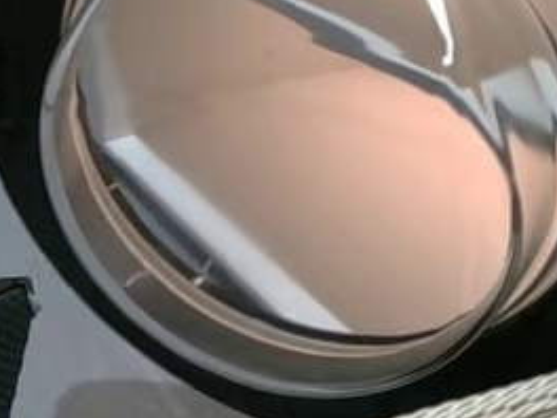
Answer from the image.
Input: is the spot at (125, 376) more distant from the lens than the spot at (353, 26)
Output: Yes
Input: Of the spot at (370, 5) and the spot at (91, 376), which one is farther from the camera?
Output: spot at (91, 376)
Input: depth of the spot at (425, 93)
Report lengths in centimetres.
Output: 35.8
Input: The spot at (370, 5) and the spot at (353, 26): distance? Report lengths in centimetres.
Output: 1.2
Input: Estimate the camera's range to the spot at (296, 150). Report lengths in centimetres.
Output: 39.8
